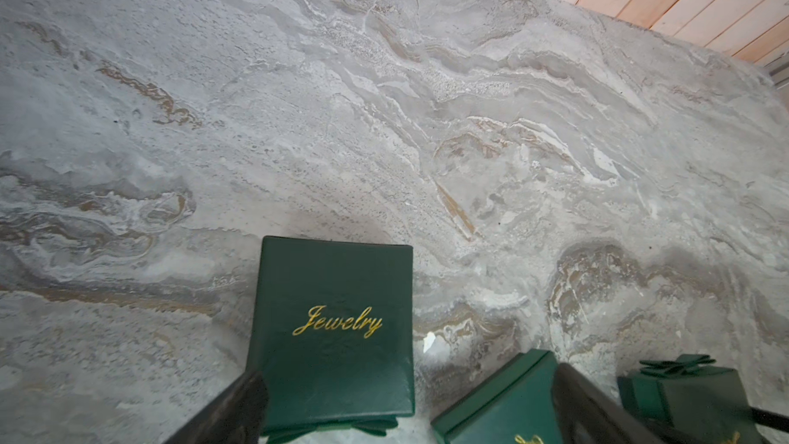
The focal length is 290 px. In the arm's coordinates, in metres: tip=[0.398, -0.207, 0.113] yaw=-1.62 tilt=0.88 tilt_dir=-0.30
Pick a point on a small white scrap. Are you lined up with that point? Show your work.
Small white scrap: pixel (427, 341)
Where the gripper would land if lowered vertically: (374, 363)
Offset right in the picture ≈ 0.043 m
Offset up in the picture ≈ 0.008 m
Picture right, in the arm's axes = (cos(yaw), sin(yaw)) = (cos(-1.62), sin(-1.62)) = (-0.049, -0.999)
Picture up, in the arm's axes = (-sin(yaw), cos(yaw)) = (0.999, -0.049)
Move = offset right · picture right + offset up · picture up = 0.043 · (-0.049, -0.999) + 0.008 · (0.999, -0.049) = (0.006, -0.043) m
New position = tip + move = (0.398, -0.207) + (0.006, -0.043) = (0.404, -0.250) m
Length of the move = √(0.006² + (-0.043)²) = 0.043 m
Lined up (within 0.02 m)? 0.043 ≥ 0.02, so no
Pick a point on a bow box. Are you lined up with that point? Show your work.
Bow box: pixel (333, 330)
Where the gripper would land if lowered vertically: (374, 363)
Offset right in the picture ≈ -0.022 m
Offset up in the picture ≈ 0.014 m
Picture right, in the arm's axes = (cos(yaw), sin(yaw)) = (cos(-1.62), sin(-1.62)) = (-0.049, -0.999)
Picture up, in the arm's axes = (-sin(yaw), cos(yaw)) = (0.999, -0.049)
Move = offset right · picture right + offset up · picture up = -0.022 · (-0.049, -0.999) + 0.014 · (0.999, -0.049) = (0.015, 0.021) m
New position = tip + move = (0.398, -0.207) + (0.015, 0.021) = (0.413, -0.186) m
Length of the move = √(0.015² + 0.021²) = 0.026 m
Lined up (within 0.02 m)? 0.026 ≥ 0.02, so no
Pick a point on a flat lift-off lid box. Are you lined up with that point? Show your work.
Flat lift-off lid box: pixel (494, 411)
Where the gripper would land if lowered vertically: (374, 363)
Offset right in the picture ≈ 0.068 m
Offset up in the picture ≈ -0.025 m
Picture right, in the arm's axes = (cos(yaw), sin(yaw)) = (cos(-1.62), sin(-1.62)) = (-0.049, -0.999)
Picture up, in the arm's axes = (-sin(yaw), cos(yaw)) = (0.999, -0.049)
Move = offset right · picture right + offset up · picture up = 0.068 · (-0.049, -0.999) + (-0.025) · (0.999, -0.049) = (-0.028, -0.067) m
New position = tip + move = (0.398, -0.207) + (-0.028, -0.067) = (0.370, -0.274) m
Length of the move = √((-0.028)² + (-0.067)²) = 0.073 m
Lined up (within 0.02 m)? 0.073 ≥ 0.02, so no
